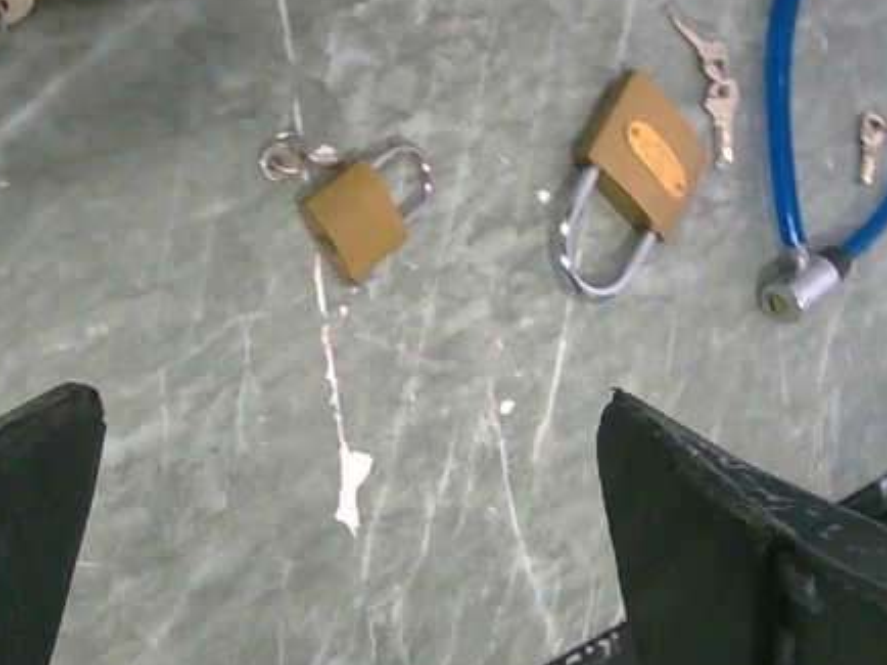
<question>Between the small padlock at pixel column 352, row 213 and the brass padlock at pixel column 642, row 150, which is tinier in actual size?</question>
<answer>the small padlock</answer>
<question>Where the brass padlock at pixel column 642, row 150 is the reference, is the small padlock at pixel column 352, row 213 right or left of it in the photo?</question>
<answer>left</answer>
